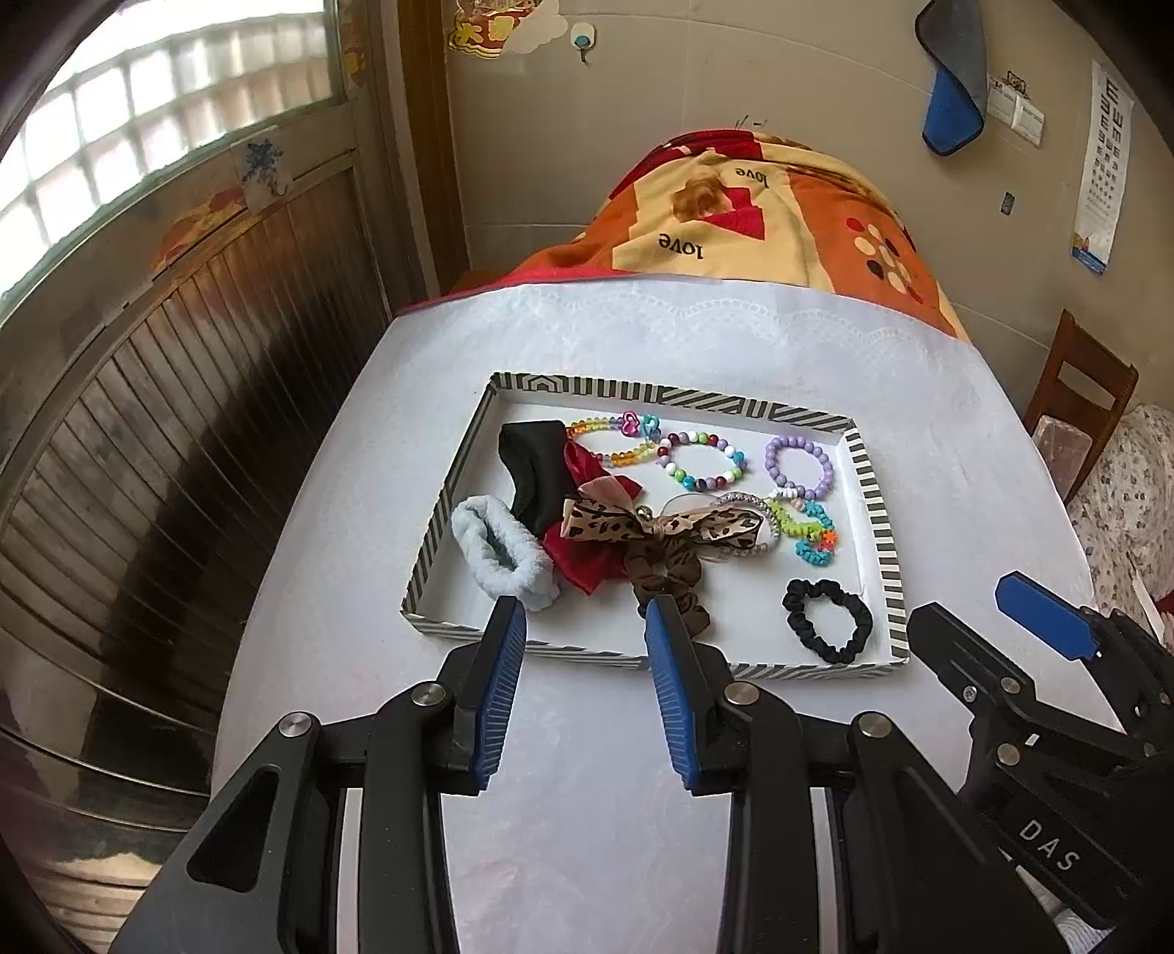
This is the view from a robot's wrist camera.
the white fluffy scrunchie seen at 507,561 estimated length = 8.7 centimeters.
depth reading for the black scrunchie seen at 797,591 = 28.2 centimeters.
line length the leopard-print bow seen at 666,538 to the striped tray seen at 601,395 = 15.0 centimeters.
the striped tray seen at 601,395 or the white fluffy scrunchie seen at 507,561 farther away = The striped tray.
the white fluffy scrunchie seen at 507,561 span across = 4.3 centimeters.
